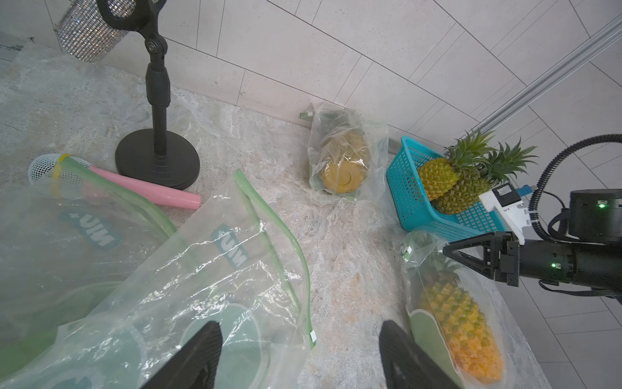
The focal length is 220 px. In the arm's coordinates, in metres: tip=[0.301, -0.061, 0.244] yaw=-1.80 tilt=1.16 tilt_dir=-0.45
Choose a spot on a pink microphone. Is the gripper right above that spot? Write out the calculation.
Pink microphone: pixel (144, 188)
Going straight down, the gripper lands at: (216, 359)
Offset right in the picture ≈ -0.138 m
Offset up in the picture ≈ 0.172 m
Picture right, in the arm's axes = (cos(yaw), sin(yaw)) = (cos(-1.80), sin(-1.80)) = (-0.227, -0.974)
Picture up, in the arm's axes = (-sin(yaw), cos(yaw)) = (0.974, -0.227)
Move = offset right × picture right + offset up × picture up = -0.138 × (-0.227, -0.974) + 0.172 × (0.974, -0.227) = (0.199, 0.095) m
Goal = tip + move = (0.301, -0.061) + (0.199, 0.095) = (0.500, 0.034) m
Distance to move = √(0.199² + 0.095²) = 0.221 m
Lined up (within 0.02 m)? 0.221 ≥ 0.02, so no
